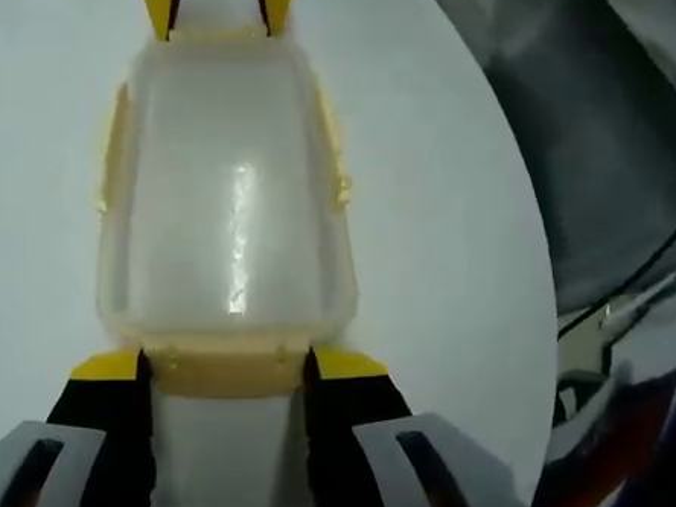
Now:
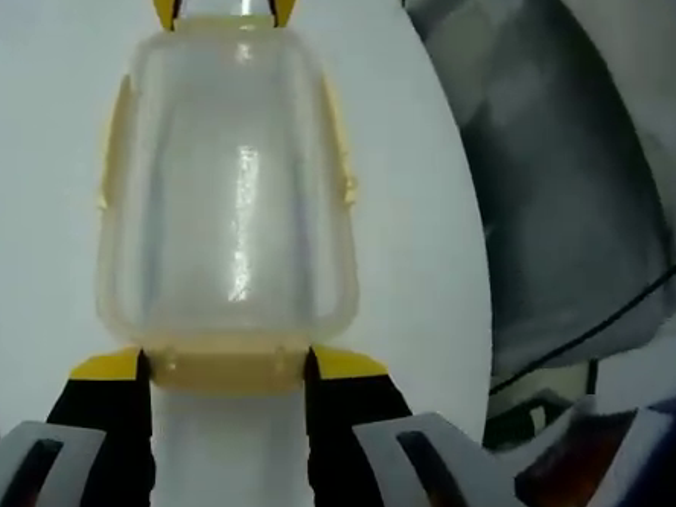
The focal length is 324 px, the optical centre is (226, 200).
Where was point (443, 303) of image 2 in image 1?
[498, 221]
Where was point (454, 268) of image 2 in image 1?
[500, 183]
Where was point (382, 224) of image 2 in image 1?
[415, 127]
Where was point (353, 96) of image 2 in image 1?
[362, 16]
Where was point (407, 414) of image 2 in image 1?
on the gripper
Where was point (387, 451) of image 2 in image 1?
on the gripper
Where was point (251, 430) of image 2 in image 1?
[276, 399]
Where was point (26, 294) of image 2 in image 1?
out of view
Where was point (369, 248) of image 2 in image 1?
[405, 151]
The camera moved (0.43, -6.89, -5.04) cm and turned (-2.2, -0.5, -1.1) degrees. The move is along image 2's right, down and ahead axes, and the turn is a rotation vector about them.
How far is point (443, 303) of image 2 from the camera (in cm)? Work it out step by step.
Match in image 1: (498, 221)
Lens distortion: too large to triangulate
Depth by eye ≈ 19.9 cm
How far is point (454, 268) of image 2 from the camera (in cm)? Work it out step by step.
Match in image 1: (500, 183)
Lens distortion: too large to triangulate
Depth by eye ≈ 20.9 cm
